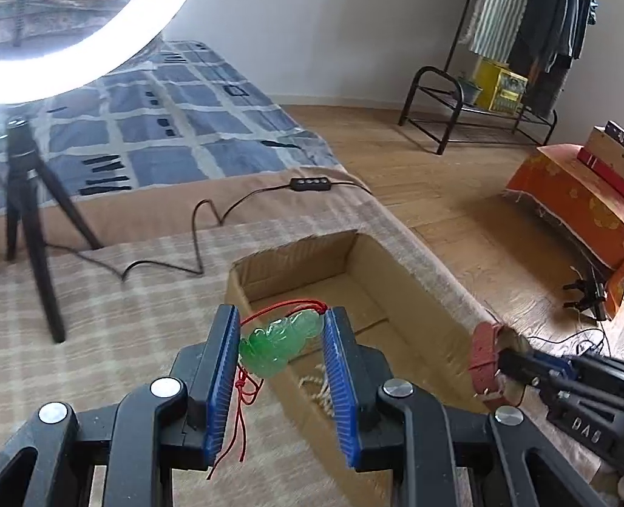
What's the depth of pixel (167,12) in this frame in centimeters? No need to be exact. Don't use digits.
twenty centimetres
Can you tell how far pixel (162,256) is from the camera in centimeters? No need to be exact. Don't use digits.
forty centimetres
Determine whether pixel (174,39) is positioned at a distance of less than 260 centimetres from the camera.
yes
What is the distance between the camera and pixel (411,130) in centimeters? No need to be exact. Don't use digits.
one hundred ninety-three centimetres
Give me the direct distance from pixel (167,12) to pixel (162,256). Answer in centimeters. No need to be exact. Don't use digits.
twenty-seven centimetres
